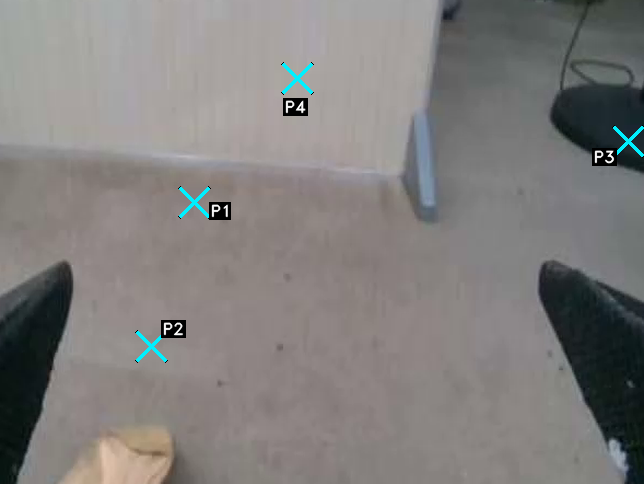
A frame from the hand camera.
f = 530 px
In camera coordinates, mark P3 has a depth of 52.1 inches.
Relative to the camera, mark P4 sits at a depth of 41.3 inches.
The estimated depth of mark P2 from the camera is 27.4 inches.
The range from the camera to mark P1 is 38.8 inches.
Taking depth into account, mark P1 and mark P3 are 39.7 inches apart.
